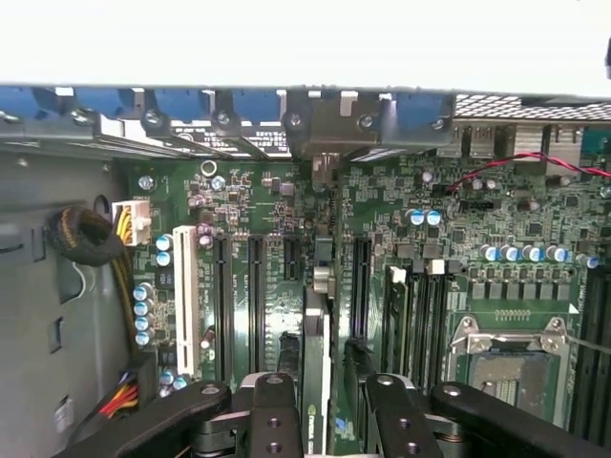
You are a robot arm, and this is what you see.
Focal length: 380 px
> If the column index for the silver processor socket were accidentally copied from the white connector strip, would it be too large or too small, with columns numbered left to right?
too small
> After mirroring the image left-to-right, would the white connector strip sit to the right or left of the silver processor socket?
right
